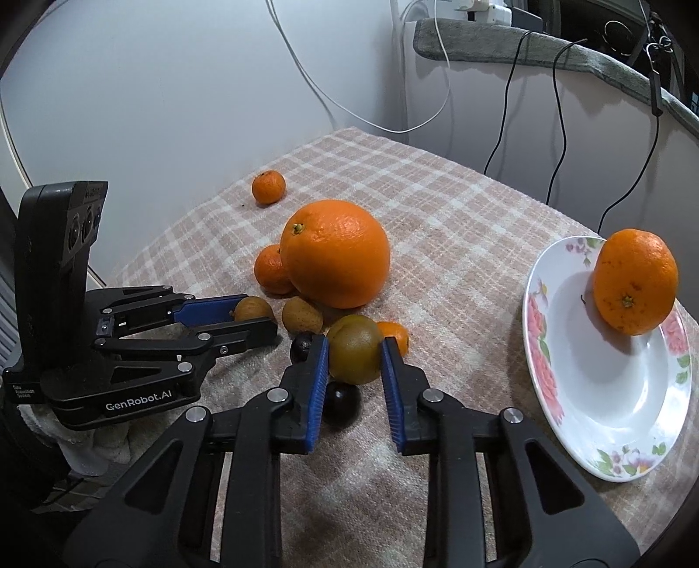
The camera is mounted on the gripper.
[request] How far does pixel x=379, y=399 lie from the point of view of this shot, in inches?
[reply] About 5.5 in.
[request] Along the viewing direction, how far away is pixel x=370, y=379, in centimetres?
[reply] About 12.4 cm.
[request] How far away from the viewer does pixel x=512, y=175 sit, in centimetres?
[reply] About 39.7 cm.
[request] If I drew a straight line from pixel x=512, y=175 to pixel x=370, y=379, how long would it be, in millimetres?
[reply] About 454 mm.
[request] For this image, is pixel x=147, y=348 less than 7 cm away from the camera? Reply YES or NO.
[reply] NO.
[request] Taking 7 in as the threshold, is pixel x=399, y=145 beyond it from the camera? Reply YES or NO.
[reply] YES.
